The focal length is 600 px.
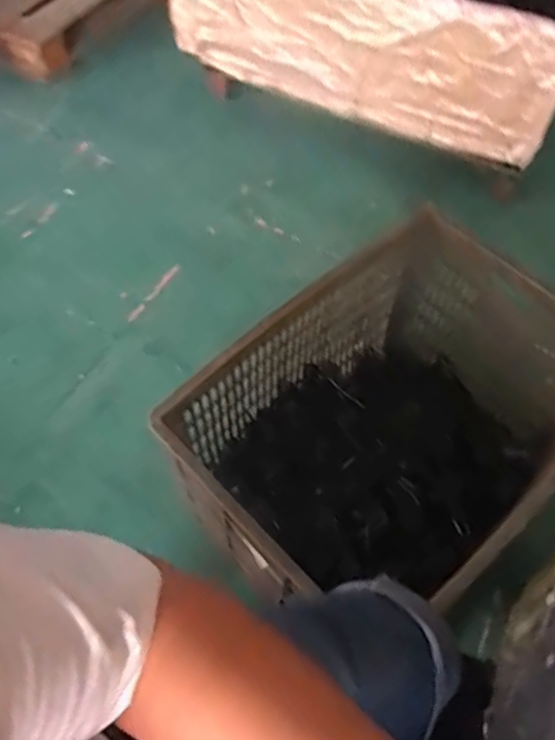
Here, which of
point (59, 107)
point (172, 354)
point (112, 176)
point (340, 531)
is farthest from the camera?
point (112, 176)

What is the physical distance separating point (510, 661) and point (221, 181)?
1.96 metres

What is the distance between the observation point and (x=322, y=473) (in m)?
1.02

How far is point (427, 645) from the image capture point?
1.906ft

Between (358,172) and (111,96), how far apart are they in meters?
0.89

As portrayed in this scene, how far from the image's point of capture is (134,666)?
307 mm

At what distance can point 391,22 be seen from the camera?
138.4 centimetres

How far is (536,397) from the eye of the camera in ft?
4.09

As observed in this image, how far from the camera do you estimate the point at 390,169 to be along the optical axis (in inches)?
86.35

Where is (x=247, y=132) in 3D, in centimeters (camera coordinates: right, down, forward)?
(-10.3, -81.4, 205.8)

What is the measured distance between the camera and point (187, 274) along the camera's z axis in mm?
1471

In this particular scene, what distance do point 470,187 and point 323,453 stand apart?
149.5 cm

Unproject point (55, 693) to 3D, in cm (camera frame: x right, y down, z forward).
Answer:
(-9.3, 13.5, 24.9)

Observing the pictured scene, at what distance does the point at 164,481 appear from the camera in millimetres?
1187

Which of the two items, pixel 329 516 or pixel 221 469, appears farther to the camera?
pixel 221 469

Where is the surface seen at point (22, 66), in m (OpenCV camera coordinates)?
(-0.718, -0.856, 1.698)

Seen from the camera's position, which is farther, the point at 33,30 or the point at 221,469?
the point at 33,30

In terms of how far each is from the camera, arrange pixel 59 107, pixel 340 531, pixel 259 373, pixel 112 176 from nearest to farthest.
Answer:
pixel 340 531 → pixel 259 373 → pixel 59 107 → pixel 112 176

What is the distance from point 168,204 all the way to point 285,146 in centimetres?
46.6

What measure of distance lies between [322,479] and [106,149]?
1455 mm

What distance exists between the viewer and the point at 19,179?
169.8cm

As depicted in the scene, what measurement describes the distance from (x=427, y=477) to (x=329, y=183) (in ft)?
5.02

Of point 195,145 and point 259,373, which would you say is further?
point 195,145
